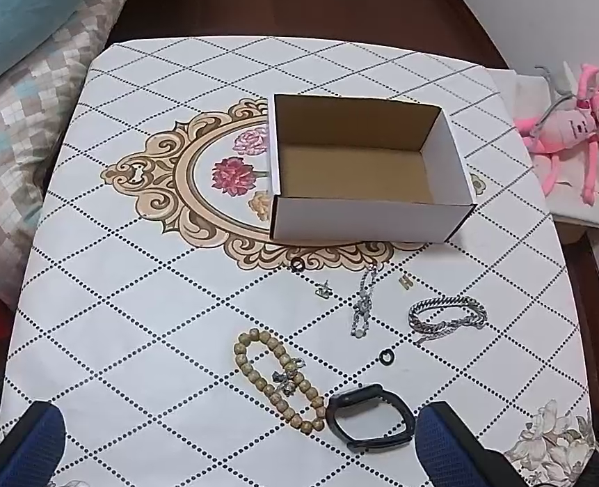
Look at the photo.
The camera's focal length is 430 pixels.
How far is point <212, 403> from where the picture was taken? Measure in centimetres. 31.2cm
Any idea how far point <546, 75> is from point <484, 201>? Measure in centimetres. 78.5cm
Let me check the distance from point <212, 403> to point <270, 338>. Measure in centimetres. 7.0cm
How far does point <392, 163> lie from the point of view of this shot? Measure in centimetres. 44.3cm
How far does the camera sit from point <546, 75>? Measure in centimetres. 93.5cm
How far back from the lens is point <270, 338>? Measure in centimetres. 33.7cm
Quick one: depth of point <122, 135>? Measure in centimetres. 42.3cm
